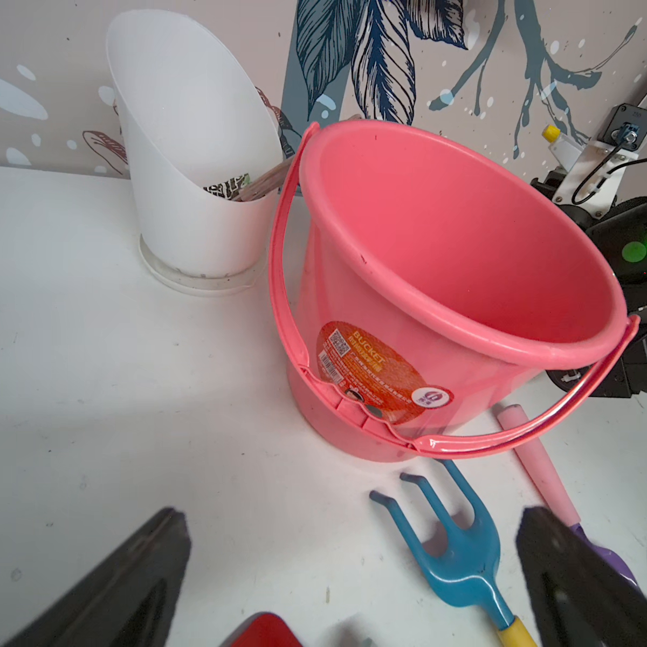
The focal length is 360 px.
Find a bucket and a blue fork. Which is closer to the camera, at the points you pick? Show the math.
Bucket: pixel (395, 331), depth ~ 18.1 cm
Blue fork: pixel (460, 573), depth ~ 24.2 cm
Comparison: 18.1 < 24.2
Closer: bucket
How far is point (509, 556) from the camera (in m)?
0.284
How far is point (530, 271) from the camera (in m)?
0.291
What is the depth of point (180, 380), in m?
0.285
